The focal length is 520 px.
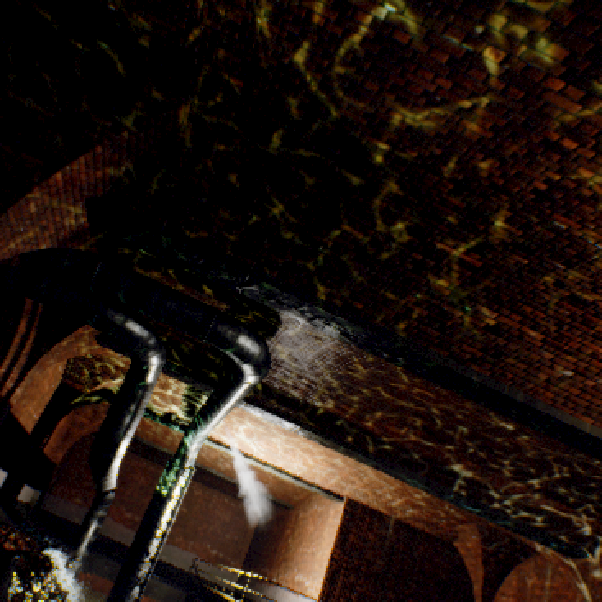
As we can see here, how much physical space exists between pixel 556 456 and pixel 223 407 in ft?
20.6

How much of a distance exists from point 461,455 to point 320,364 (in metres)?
3.71

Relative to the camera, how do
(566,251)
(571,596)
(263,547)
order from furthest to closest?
(263,547), (571,596), (566,251)

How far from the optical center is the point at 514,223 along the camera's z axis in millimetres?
5451

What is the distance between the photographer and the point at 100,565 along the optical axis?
765 inches

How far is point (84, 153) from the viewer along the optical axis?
5.74 m

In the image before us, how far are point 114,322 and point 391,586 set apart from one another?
479 inches

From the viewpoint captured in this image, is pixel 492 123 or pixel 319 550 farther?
pixel 319 550

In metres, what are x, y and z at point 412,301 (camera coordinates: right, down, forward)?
(1.32, 0.03, 6.69)

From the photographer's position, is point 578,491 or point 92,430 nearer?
point 578,491

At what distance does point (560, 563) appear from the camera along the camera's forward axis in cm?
1329

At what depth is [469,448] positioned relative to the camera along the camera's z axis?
10567 millimetres

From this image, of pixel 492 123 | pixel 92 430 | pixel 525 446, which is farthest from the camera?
pixel 92 430

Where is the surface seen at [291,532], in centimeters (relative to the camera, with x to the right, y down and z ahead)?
(-45, 873, 1932)

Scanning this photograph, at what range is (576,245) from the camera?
5455 mm

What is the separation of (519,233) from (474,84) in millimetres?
1796

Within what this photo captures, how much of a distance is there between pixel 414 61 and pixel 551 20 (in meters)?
0.95

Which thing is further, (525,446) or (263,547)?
(263,547)

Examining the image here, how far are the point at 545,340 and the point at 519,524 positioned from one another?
7453 mm

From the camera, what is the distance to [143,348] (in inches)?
351

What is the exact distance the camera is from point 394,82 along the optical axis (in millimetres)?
4501

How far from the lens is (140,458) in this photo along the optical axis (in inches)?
933

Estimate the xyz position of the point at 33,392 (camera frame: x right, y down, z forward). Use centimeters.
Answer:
(-654, 225, 1194)
